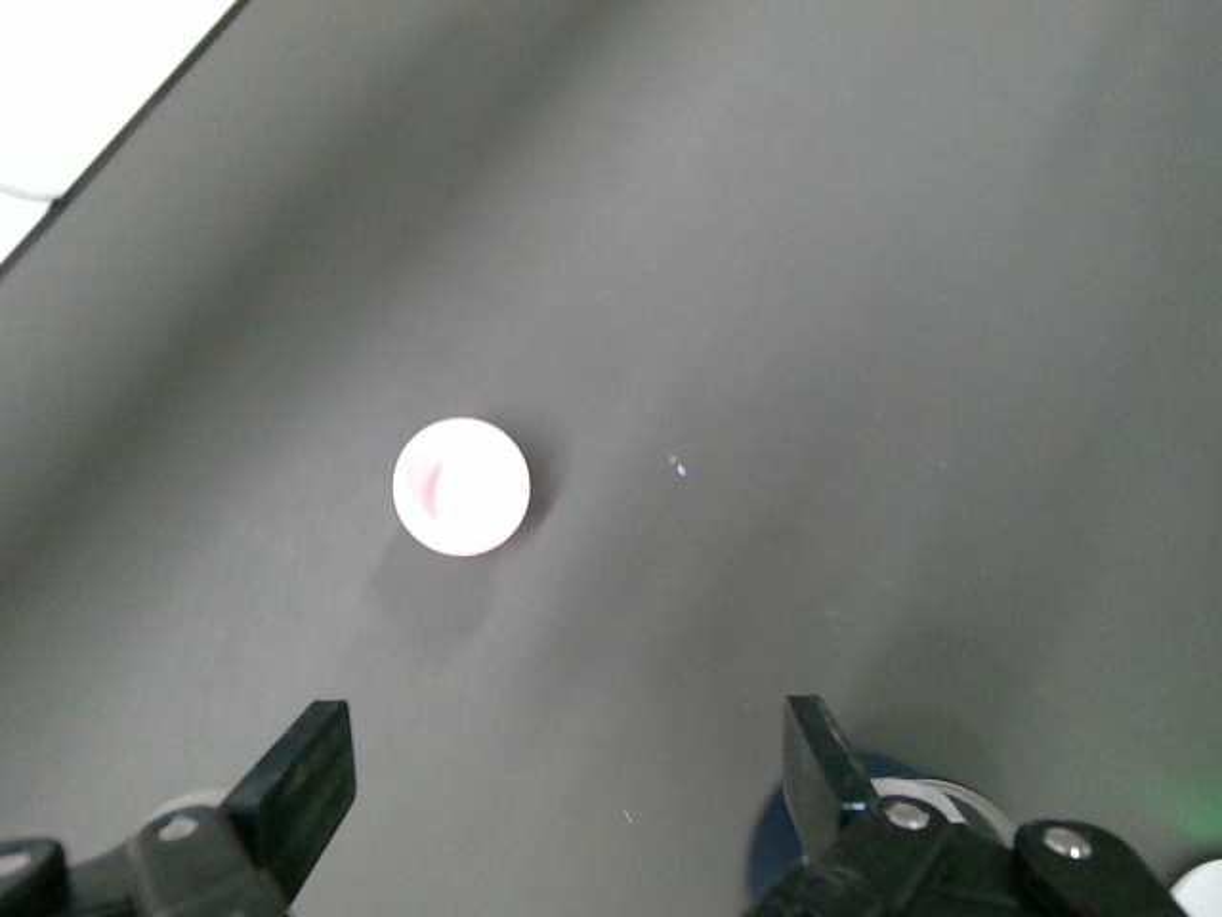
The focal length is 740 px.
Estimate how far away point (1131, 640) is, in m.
0.587
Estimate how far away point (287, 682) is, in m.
0.471
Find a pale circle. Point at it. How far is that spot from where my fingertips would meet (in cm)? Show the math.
Where the fingertips would meet: at (571, 746), depth ≈ 16.4 cm
Pale circle: at (461, 486), depth ≈ 48.6 cm
Ahead = object depth - fingertip depth = 48.6 - 16.4 = 32.2 cm
Right of the fingertips ≈ -9.2 cm
Down from the fingertips ≈ -4.9 cm
Straight-line distance = √(ahead² + right² + down²) = √(32.2² + (-9.2)² + (-4.9)²) = 33.8 cm
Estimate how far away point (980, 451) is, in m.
0.581
